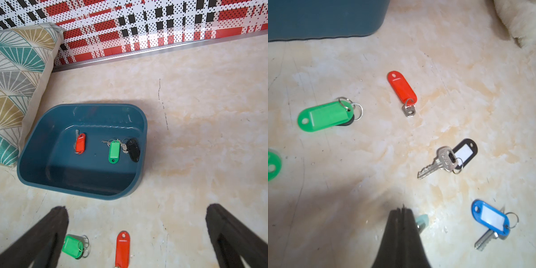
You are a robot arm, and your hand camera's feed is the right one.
The black key located at x=463, y=152 lies at a distance from the pale tag located at x=423, y=221 of about 9.1 cm.
The longest side of the red key located at x=402, y=87 is approximately 5.8 cm.
The blue key located at x=489, y=218 lies at a distance from the green key located at x=326, y=115 of about 19.8 cm.
